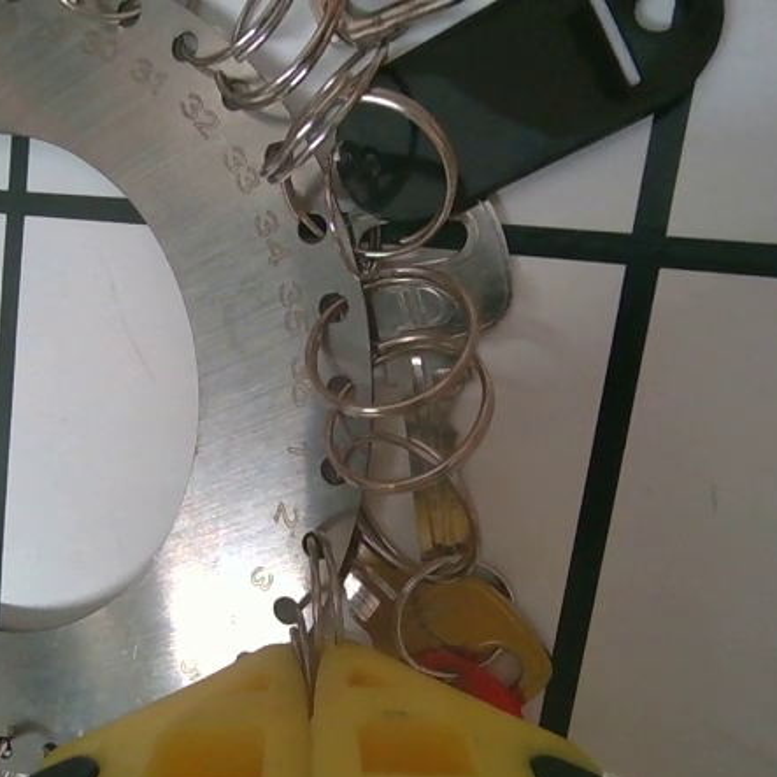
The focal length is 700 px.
**Question:** In a mirrored copy of the camera image, which side of the flat steel disc at <209, 509> would the brass key at <455, 614> appear on: right or left?
**Answer:** left

**Question:** Counting objects from the left edge of the photo, would the flat steel disc at <209, 509> be counted before the brass key at <455, 614>?
**Answer:** yes

**Question:** A horizontal line sweeps down the photo from the top edge. Which of the black tag at <525, 79> or the brass key at <455, 614> does it touch first?
**Answer:** the black tag

